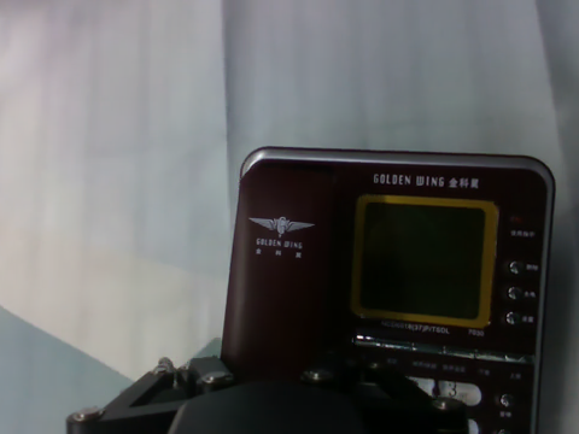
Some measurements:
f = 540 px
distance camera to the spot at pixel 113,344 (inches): 14.4
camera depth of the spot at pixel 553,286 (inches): 13.1
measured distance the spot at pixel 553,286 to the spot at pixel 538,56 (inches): 5.9
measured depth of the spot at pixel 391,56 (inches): 14.9
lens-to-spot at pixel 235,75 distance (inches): 15.5
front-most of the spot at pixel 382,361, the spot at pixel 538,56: spot at pixel 382,361
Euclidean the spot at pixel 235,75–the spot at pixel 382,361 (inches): 8.8
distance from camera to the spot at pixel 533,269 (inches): 11.1
